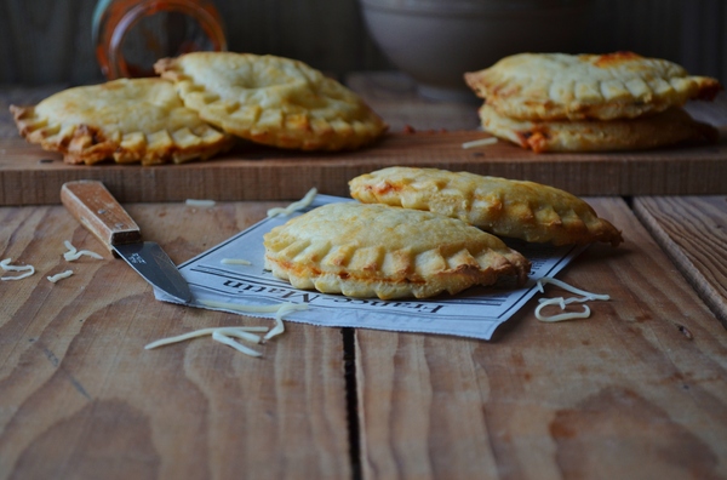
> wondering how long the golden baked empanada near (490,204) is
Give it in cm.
I'd say 13.5 centimeters.
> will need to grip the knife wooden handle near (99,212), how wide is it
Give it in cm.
It measures about 2.2 centimeters.
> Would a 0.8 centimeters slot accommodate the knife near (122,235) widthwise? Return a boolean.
false
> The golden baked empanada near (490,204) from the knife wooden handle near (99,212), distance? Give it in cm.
Around 21.1 centimeters, point to point.
